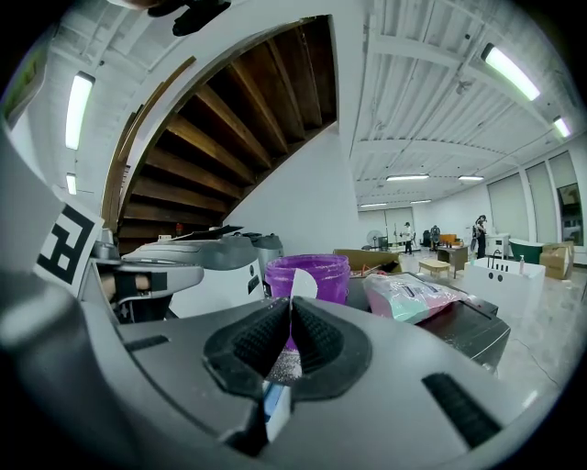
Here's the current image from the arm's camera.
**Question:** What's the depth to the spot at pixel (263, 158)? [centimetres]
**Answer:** The spot at pixel (263, 158) sits about 140.4 centimetres away.

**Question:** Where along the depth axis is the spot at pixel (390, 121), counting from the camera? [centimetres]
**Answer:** 143.5 centimetres or so.

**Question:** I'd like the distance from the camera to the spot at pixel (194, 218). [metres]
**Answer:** Estimated at 1.511 metres.

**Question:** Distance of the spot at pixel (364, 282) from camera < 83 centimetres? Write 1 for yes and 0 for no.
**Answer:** 1

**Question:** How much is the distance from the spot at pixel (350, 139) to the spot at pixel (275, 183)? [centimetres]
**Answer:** Around 122.9 centimetres, point to point.

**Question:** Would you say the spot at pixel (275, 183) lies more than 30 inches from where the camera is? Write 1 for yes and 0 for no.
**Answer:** 1

